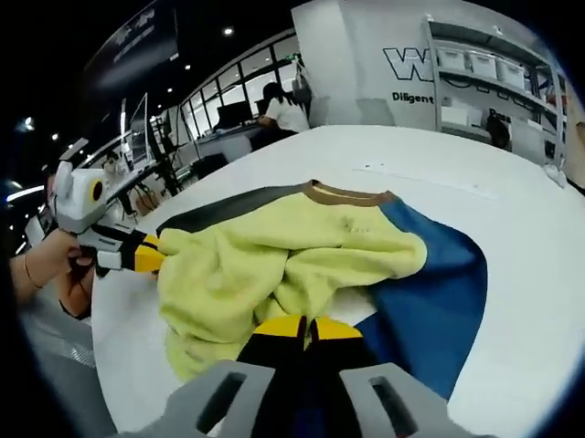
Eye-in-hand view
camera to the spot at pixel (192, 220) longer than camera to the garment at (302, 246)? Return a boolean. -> True
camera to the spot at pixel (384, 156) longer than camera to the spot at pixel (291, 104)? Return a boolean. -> False
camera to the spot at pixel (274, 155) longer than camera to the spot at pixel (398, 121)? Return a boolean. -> False
